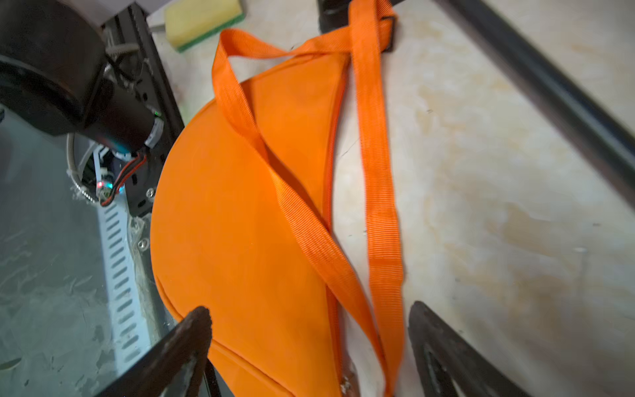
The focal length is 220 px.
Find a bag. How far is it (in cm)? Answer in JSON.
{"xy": [224, 205], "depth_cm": 19.9}
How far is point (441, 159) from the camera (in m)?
0.20
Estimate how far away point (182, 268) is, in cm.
18.6
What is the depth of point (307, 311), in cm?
16.7
